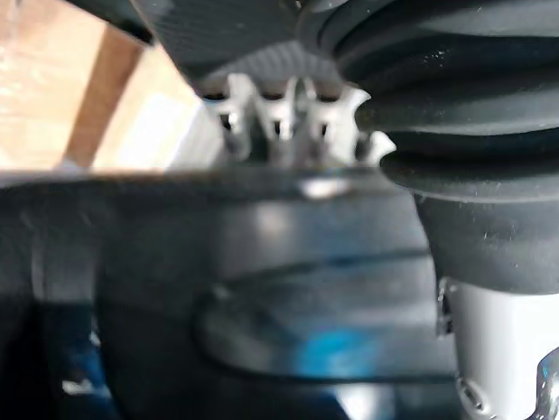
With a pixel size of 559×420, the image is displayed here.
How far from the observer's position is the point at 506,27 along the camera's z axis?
0.060 metres

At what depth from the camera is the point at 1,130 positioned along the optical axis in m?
0.289

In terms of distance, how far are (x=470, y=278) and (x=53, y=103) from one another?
41.8cm

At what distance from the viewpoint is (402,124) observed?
61 millimetres

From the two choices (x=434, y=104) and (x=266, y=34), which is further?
(x=266, y=34)

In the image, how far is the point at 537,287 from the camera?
7.1 cm

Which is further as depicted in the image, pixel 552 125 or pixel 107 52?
pixel 107 52

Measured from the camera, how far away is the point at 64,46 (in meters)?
0.292

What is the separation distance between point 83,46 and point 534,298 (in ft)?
1.382

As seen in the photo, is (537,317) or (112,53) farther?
(112,53)

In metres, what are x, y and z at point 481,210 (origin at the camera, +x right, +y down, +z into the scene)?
(0.050, 0.000, 0.067)

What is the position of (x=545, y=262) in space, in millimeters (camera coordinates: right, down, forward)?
(68, 13, 67)

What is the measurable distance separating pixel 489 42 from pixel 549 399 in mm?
113

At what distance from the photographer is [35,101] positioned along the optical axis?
302 mm

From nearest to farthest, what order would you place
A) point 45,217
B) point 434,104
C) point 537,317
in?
point 434,104 → point 537,317 → point 45,217

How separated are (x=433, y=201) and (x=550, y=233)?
29 millimetres

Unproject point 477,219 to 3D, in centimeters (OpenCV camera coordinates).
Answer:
(5.0, 0.3, 6.8)

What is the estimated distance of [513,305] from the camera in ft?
0.253

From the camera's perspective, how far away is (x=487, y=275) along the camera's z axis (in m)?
0.077

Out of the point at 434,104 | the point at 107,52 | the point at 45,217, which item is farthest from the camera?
the point at 107,52

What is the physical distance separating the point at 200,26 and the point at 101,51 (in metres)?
0.321

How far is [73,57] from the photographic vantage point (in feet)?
1.009
